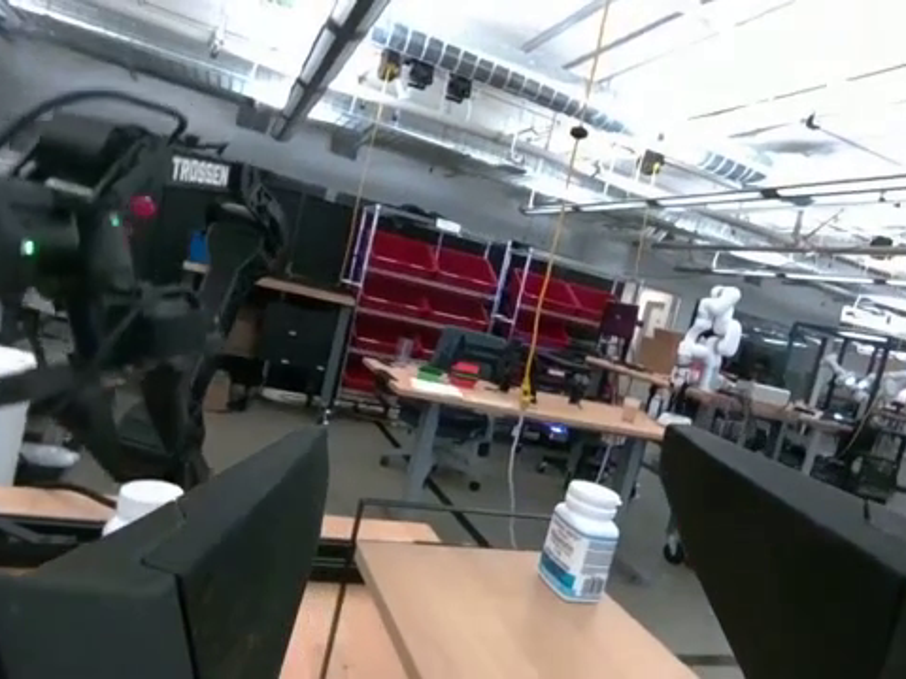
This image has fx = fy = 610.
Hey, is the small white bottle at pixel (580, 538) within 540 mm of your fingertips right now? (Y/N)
Y

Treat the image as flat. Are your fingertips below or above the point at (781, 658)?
above

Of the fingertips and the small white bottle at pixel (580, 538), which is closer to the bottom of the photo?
the small white bottle at pixel (580, 538)

